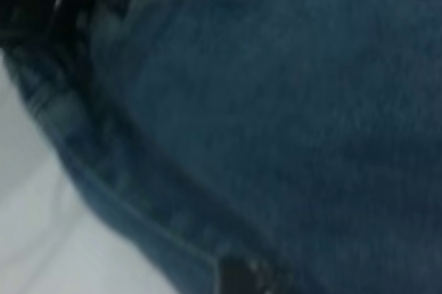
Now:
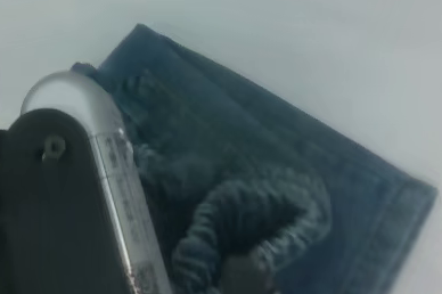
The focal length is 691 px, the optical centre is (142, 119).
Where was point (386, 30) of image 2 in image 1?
out of view
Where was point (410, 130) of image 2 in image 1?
out of view
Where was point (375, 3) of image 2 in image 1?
out of view
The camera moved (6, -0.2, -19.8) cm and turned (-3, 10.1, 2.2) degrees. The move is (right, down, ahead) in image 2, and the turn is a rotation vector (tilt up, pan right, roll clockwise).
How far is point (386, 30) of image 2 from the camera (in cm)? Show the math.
Match in image 1: out of view, so can't triangulate
Depth ≈ 46.1 cm
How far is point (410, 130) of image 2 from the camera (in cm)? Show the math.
Match in image 1: out of view, so can't triangulate
Depth ≈ 43.3 cm
